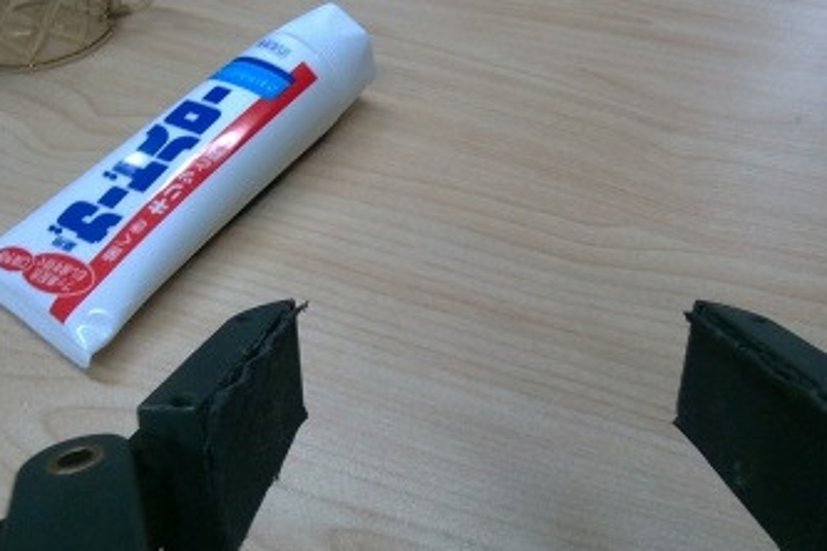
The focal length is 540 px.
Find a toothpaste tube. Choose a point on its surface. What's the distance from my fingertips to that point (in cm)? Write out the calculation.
Where the fingertips would meet: at (485, 339), depth ~ 11.2 cm
Toothpaste tube: at (73, 269), depth ~ 15.9 cm
Ahead = object depth - fingertip depth = 15.9 - 11.2 = 4.7 cm
Right of the fingertips ~ -11.9 cm
Down from the fingertips ~ -1.7 cm
Distance = sqrt(ahead**2 + right**2 + down**2) = sqrt(4.7**2 + (-11.9)**2 + (-1.7)**2) = 12.9 cm
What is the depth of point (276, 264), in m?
0.183
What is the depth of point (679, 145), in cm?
22.1
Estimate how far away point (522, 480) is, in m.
0.141
